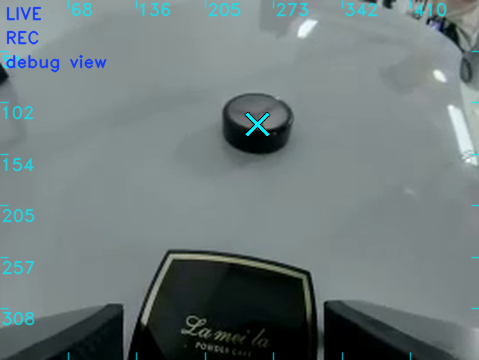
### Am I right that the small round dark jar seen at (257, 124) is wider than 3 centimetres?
yes

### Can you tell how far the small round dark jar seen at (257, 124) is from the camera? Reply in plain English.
The small round dark jar seen at (257, 124) sits 17.3 centimetres from the camera.

